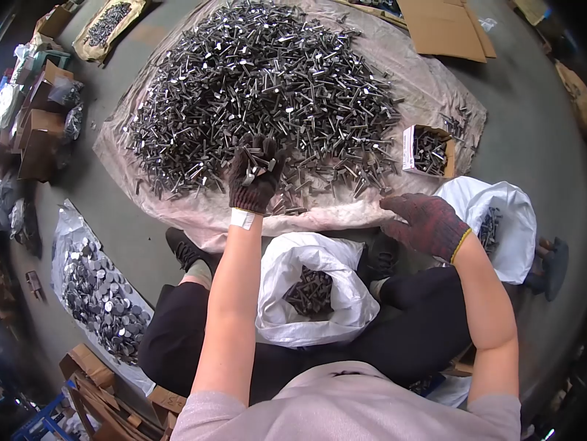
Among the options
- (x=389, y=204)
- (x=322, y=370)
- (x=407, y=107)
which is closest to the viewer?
(x=389, y=204)

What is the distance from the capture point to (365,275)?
1.962 feet

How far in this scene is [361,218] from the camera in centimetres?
59.8

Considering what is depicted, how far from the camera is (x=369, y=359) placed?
0.382 m

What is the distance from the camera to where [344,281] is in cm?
40.0

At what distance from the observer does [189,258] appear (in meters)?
0.584

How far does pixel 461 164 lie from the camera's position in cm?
59.8

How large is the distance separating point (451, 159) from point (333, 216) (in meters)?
0.416

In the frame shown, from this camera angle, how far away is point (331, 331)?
44.8cm

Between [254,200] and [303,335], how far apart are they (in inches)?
11.85

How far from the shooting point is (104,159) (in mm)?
653

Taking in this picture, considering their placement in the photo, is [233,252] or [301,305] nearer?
[233,252]

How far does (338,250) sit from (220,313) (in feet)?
1.177

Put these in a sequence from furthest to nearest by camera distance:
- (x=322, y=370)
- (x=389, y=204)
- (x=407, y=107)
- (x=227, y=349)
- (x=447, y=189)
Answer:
(x=407, y=107) > (x=447, y=189) > (x=322, y=370) > (x=389, y=204) > (x=227, y=349)

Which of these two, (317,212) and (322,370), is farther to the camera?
(317,212)

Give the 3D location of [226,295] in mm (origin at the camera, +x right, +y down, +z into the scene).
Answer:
(-100, 111, 313)

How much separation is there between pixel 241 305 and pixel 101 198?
2.746 feet

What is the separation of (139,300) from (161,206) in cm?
40.8

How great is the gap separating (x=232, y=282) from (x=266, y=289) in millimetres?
129

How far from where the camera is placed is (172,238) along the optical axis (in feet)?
2.048

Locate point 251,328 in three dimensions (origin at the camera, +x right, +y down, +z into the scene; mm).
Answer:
(-63, 164, 311)

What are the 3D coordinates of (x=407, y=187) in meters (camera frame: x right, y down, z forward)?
(0.350, -0.102, 0.621)

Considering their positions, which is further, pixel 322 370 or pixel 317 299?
pixel 317 299
